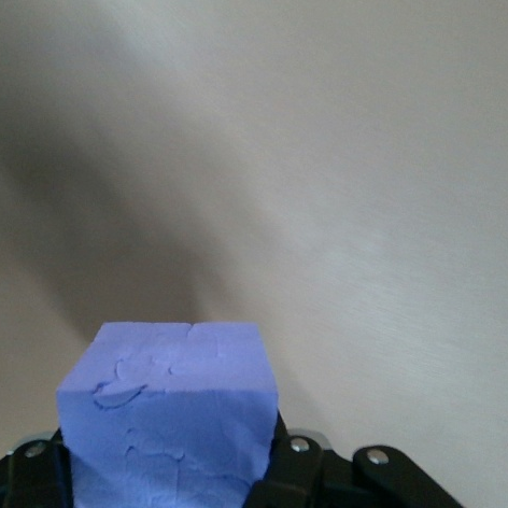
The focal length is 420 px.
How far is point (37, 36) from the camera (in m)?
0.231
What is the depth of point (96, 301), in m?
0.244
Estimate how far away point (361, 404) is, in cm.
23.6
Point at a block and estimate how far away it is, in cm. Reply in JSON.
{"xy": [168, 405], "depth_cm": 11.1}
